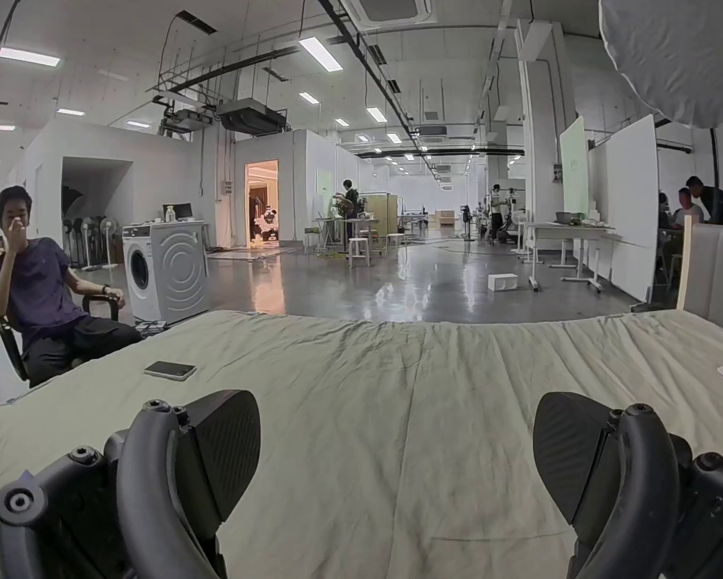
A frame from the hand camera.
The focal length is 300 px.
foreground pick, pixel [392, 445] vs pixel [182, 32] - pixel [392, 445]
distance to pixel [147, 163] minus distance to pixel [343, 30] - 226 centimetres
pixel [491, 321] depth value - 230 centimetres
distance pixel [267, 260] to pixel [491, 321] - 471 centimetres
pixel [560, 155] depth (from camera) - 459 centimetres
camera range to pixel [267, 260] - 591 centimetres
